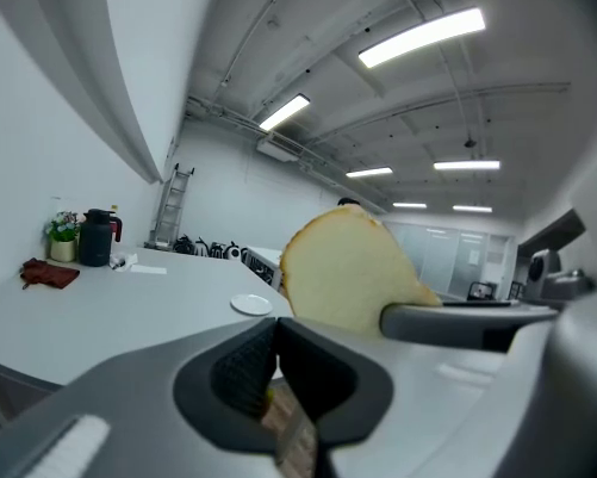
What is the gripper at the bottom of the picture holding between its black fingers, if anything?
Nothing that can be clearly seen.
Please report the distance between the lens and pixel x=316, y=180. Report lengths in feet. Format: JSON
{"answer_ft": 17.0}
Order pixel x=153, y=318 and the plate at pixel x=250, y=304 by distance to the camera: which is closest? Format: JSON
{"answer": "pixel x=153, y=318"}
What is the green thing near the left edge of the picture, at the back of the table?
It is a small potted plant.
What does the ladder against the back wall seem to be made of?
The ladder seems to be made of metal.
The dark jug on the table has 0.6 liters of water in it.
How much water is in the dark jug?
The dark jug has 0.6 liters of water in it.
